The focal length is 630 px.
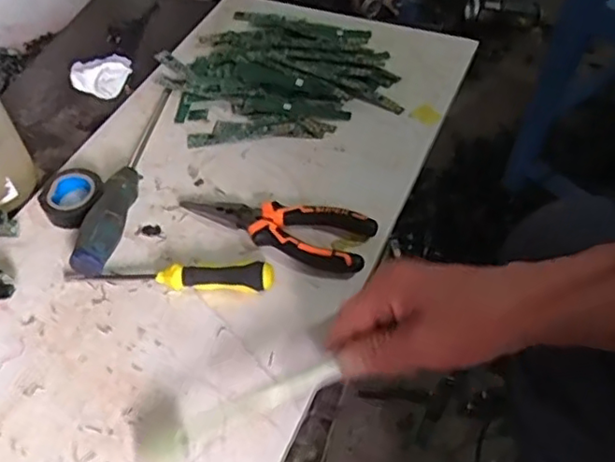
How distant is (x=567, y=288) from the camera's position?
339 millimetres

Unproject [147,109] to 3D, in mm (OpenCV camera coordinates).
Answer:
(-154, -117, 609)

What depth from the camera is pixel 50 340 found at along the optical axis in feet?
1.469

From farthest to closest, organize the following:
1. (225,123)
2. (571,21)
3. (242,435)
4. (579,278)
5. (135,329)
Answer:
1. (571,21)
2. (225,123)
3. (135,329)
4. (242,435)
5. (579,278)

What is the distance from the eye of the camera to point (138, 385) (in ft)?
1.389

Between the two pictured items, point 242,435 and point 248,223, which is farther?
point 248,223

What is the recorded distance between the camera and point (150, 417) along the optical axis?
40.8 cm

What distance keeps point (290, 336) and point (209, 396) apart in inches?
2.71

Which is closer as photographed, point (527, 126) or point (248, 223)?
point (248, 223)

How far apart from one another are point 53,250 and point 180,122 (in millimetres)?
171

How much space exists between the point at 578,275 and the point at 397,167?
23.3 centimetres

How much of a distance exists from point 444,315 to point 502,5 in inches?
38.18

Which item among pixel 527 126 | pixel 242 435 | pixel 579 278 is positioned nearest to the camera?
pixel 579 278

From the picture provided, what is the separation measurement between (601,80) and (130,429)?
967 mm

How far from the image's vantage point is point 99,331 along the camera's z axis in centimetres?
45.1

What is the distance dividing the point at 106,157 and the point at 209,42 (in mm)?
181

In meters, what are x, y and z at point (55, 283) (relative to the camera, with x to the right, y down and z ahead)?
(-0.191, 0.040, 0.480)

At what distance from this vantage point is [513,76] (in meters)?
1.167

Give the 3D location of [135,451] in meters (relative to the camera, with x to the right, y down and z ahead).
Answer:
(-0.107, 0.137, 0.394)

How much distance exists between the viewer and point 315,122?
57.8 cm

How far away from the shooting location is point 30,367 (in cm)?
43.4

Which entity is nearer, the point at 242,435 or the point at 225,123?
the point at 242,435

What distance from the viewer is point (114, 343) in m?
0.444
